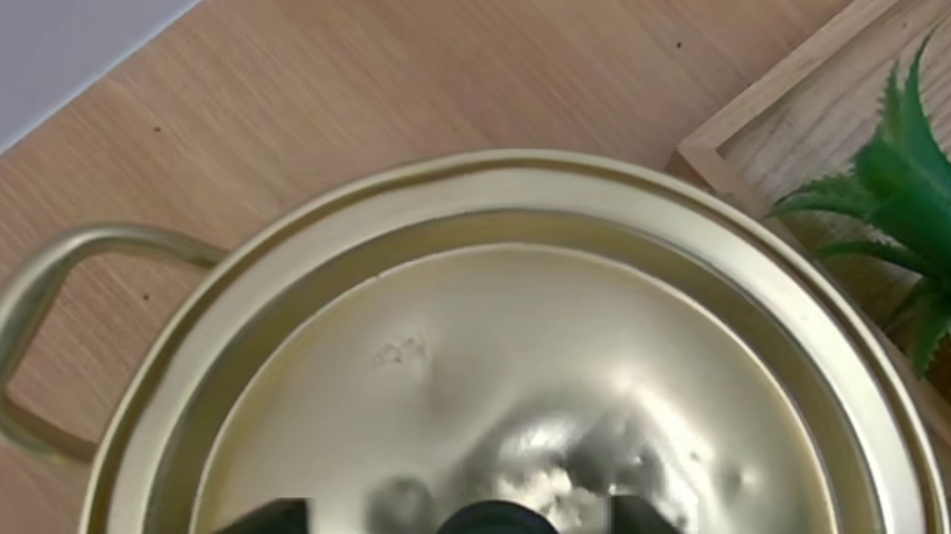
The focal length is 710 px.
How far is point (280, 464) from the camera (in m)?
0.14
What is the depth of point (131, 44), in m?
0.23
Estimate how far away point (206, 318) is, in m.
0.14
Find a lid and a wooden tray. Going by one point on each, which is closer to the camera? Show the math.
Lid: pixel (550, 333), depth ≈ 14.6 cm
Wooden tray: pixel (797, 126), depth ≈ 21.7 cm
Comparison: 14.6 < 21.7
Answer: lid
